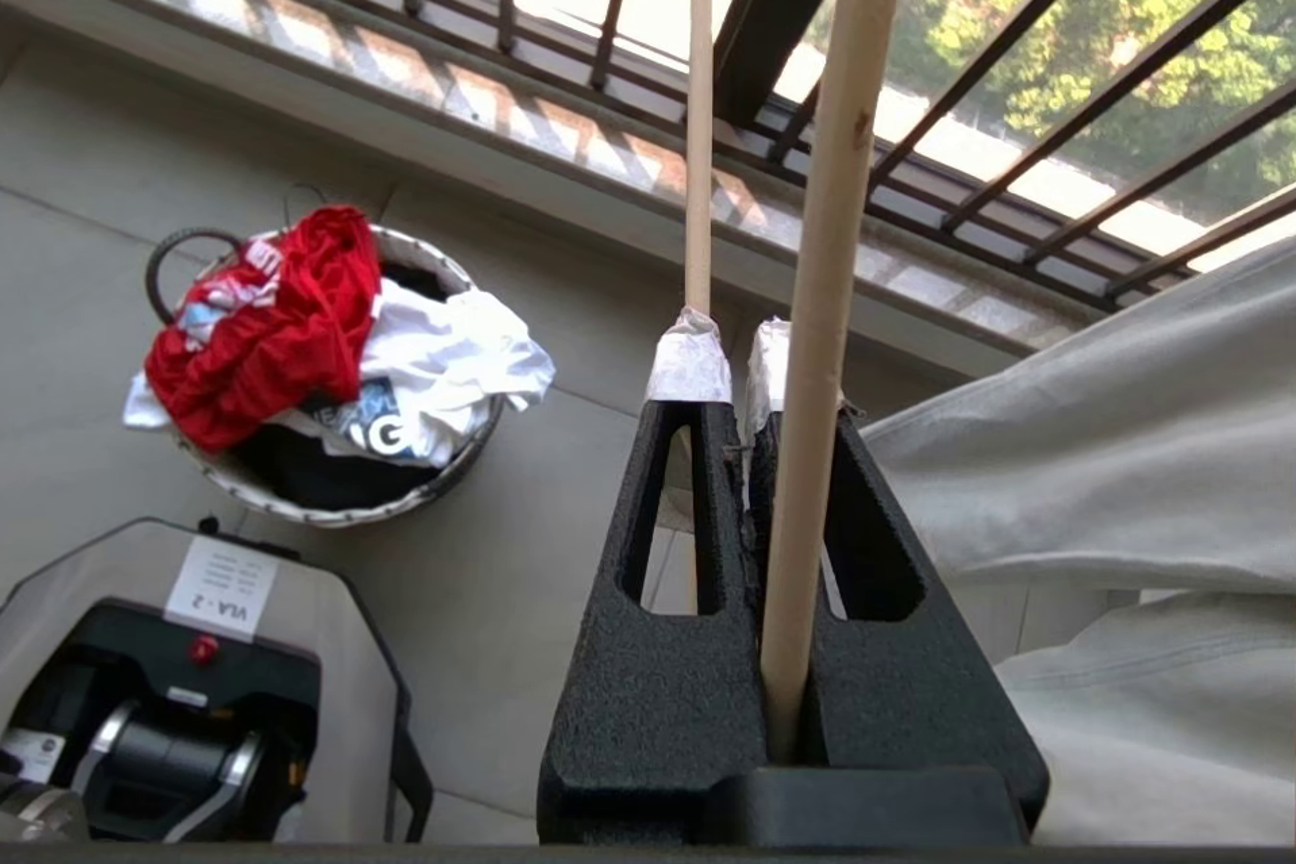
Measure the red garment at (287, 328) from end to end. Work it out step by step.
Physical size: about 25.4 cm
Opposite edges: (156, 394), (378, 283)
Apparent size = sqrt((378 - 156)^2 + (394 - 283)^2) = 248 px
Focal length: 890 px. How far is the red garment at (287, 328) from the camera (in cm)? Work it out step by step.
Distance from the camera = focal length * physical size / apparent size = 890 * 25.4 / 248 = 91.2 cm
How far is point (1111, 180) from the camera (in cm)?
106.0
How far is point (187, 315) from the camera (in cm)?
91.0
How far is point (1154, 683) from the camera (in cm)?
50.6
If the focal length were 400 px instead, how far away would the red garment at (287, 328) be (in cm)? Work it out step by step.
Distance from the camera = focal length * physical size / apparent size = 400 * 25.4 / 248 = 41.0 cm
